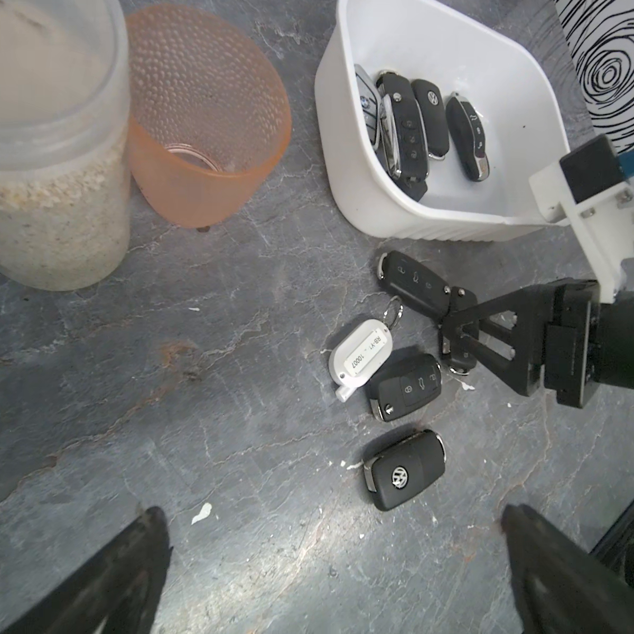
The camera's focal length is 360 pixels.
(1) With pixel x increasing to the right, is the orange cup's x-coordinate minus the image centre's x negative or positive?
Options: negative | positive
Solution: negative
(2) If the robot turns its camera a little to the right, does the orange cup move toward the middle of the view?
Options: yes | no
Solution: no
